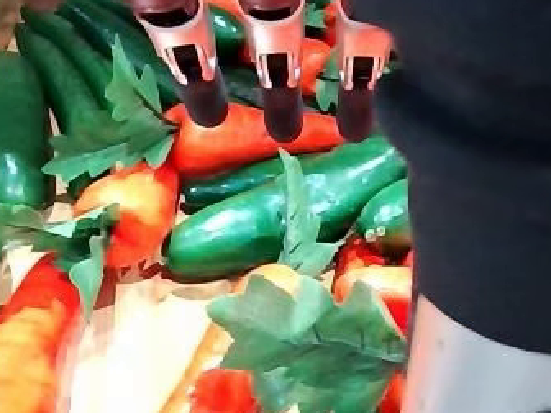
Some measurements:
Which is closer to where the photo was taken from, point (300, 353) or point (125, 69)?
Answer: point (300, 353)
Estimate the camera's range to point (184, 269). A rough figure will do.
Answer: about 25 centimetres
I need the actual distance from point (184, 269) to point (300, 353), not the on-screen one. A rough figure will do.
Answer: about 12 centimetres
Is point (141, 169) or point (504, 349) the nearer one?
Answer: point (504, 349)
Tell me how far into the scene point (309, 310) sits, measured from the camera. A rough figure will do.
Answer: about 15 centimetres
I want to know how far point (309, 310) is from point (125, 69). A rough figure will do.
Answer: about 20 centimetres
